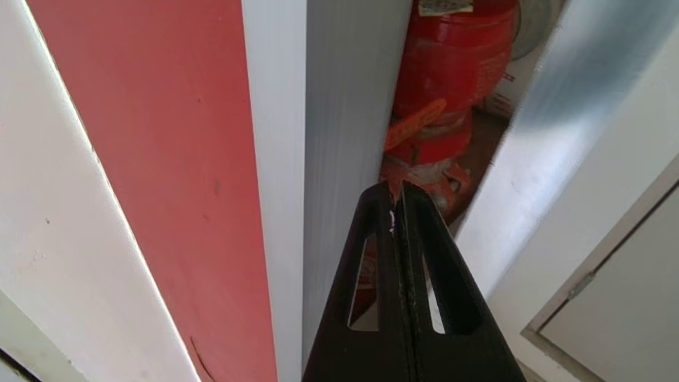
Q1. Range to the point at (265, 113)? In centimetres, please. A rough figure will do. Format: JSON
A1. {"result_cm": 13}

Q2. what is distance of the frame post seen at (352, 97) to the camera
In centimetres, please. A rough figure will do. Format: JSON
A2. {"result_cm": 13}

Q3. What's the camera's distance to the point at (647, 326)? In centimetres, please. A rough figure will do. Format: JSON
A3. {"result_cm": 100}

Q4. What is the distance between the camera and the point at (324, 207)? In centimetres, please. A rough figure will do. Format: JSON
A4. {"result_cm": 16}

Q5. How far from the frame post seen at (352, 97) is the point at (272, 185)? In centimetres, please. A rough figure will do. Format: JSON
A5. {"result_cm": 4}

